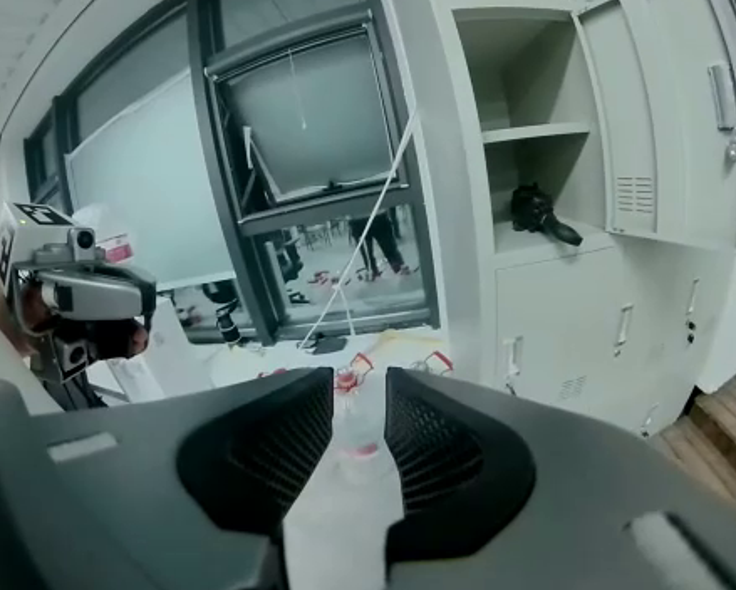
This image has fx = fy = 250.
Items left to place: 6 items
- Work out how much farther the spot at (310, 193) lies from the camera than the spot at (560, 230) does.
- 95.6 centimetres.
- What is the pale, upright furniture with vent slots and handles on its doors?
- It is a set of metal lockers.
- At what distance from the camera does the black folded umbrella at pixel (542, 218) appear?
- 41.2 centimetres.
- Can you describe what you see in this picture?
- Two dark gripper fingers point toward a white surface with small red and white items by a dark-framed window, with another robotic device on the left and pale lockers, one of them open, on the right.
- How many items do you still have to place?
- I still have 6 items to place.
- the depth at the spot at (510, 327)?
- 45.3 centimetres.
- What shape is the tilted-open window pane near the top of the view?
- It is roughly rectangular.
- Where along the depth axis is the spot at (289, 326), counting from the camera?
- 144.5 centimetres.
